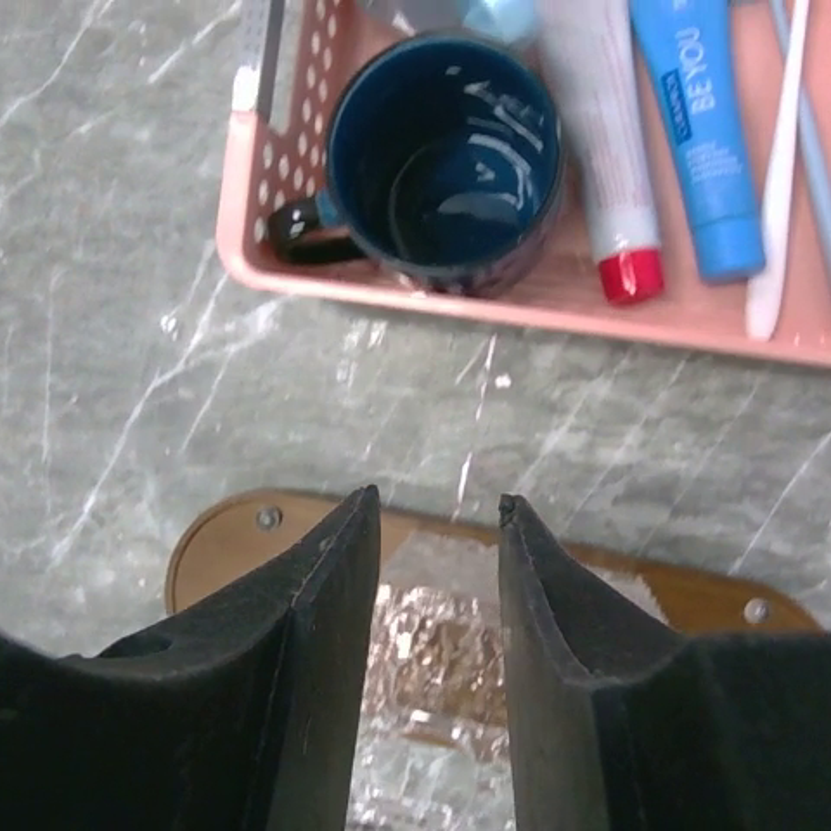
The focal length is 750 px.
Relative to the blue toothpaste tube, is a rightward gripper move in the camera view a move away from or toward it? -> Toward.
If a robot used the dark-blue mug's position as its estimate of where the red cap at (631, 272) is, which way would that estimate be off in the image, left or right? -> Left.
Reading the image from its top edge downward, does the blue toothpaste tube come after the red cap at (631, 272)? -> No.
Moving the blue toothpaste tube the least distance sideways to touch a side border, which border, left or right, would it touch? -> Right.
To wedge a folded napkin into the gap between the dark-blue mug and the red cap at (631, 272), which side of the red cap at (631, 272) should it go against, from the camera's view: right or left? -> Left.
